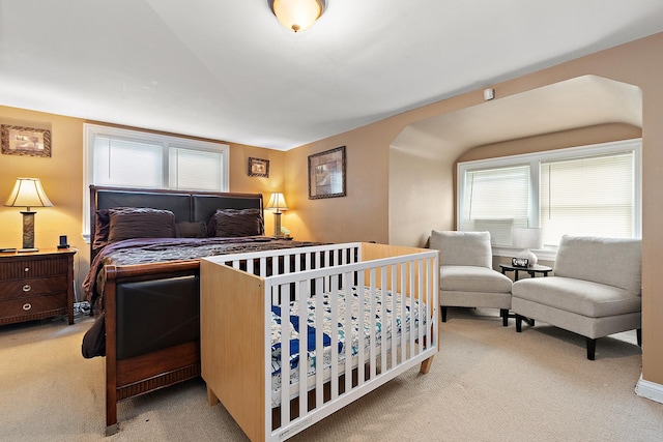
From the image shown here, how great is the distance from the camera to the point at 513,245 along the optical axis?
133 inches

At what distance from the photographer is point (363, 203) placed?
12.4 ft

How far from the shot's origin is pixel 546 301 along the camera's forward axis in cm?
259

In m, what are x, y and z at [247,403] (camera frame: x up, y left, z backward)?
(-0.77, 0.36, -1.25)

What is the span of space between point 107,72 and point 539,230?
4357 millimetres

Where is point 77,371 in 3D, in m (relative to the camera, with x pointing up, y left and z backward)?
(-1.06, 1.79, -2.08)

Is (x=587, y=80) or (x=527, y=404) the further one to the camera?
(x=587, y=80)

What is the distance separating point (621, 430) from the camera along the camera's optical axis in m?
1.52

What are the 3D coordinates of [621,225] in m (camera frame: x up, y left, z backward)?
(-0.04, -3.01, -3.08)

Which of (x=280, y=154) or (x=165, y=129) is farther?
(x=280, y=154)

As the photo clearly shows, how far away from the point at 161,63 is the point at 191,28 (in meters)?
0.61

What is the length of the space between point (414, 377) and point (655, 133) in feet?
7.09

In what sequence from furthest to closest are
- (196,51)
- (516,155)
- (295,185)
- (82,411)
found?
(295,185)
(516,155)
(196,51)
(82,411)

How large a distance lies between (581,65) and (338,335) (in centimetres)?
254

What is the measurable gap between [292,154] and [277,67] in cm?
271

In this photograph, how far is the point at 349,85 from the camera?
2.63 meters

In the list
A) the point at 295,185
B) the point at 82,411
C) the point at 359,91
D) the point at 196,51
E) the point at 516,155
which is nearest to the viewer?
the point at 82,411

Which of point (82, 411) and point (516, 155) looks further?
point (516, 155)

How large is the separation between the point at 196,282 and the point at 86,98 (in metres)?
2.53

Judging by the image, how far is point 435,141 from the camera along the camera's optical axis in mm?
3697

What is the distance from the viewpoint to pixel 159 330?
5.26 feet

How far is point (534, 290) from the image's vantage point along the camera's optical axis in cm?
270

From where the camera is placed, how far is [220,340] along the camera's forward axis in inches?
58.0
